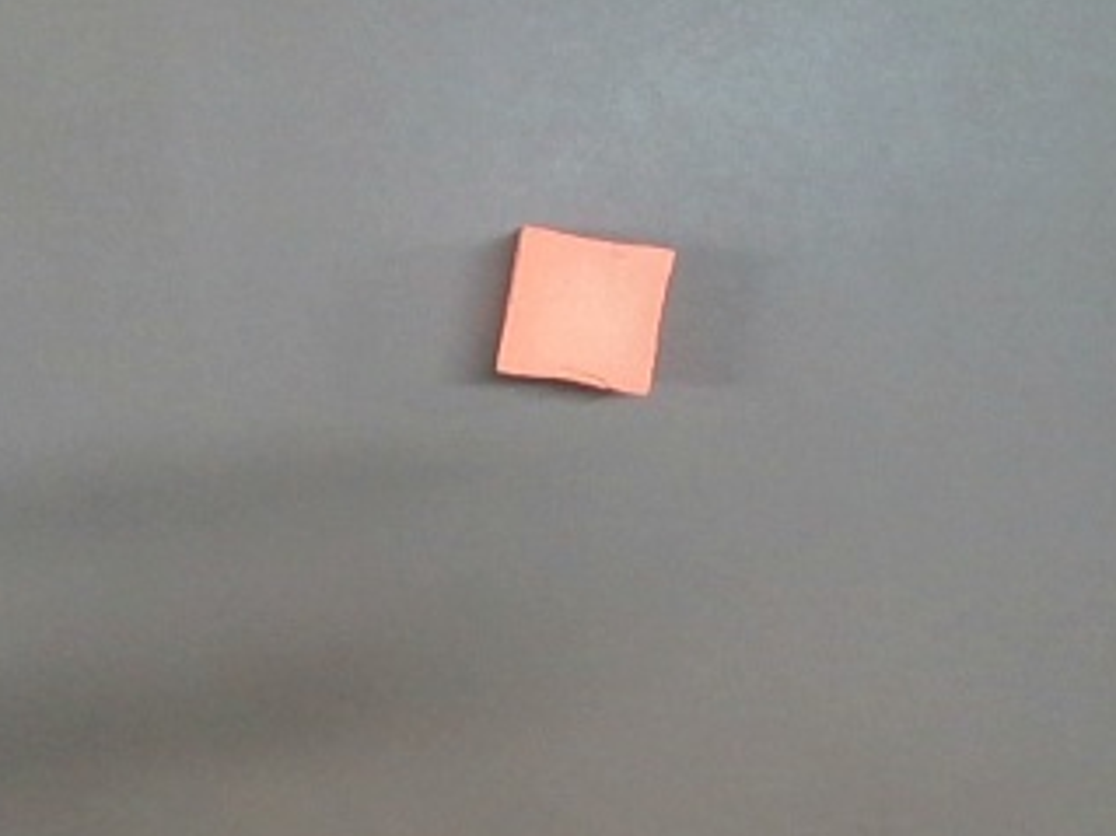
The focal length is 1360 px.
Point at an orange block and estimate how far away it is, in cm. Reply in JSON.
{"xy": [585, 302], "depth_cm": 58.4}
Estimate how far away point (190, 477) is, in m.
0.623
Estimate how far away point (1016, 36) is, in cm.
57.1
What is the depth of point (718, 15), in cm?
57.3
